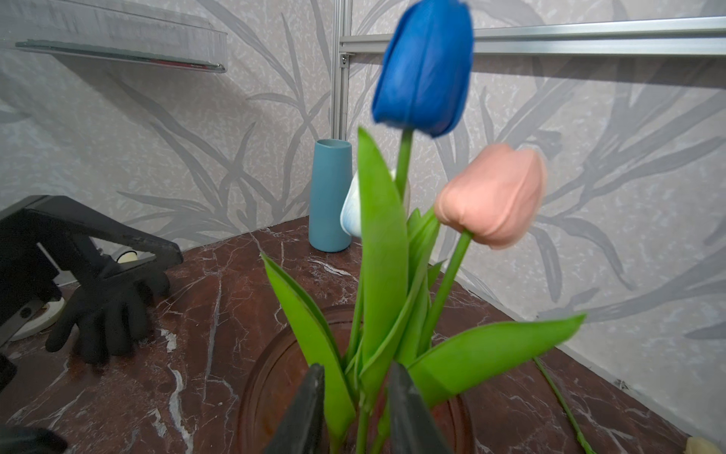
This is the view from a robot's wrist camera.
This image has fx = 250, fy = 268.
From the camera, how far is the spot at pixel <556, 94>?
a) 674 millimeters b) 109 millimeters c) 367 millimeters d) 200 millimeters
c)

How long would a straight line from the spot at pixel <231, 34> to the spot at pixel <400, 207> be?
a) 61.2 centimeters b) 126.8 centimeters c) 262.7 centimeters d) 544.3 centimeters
a)

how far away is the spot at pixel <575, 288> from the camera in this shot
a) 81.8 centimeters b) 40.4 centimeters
b)

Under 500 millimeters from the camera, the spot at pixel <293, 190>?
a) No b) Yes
a)

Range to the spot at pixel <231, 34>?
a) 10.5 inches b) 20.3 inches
b)

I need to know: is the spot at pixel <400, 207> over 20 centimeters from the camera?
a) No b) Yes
a)

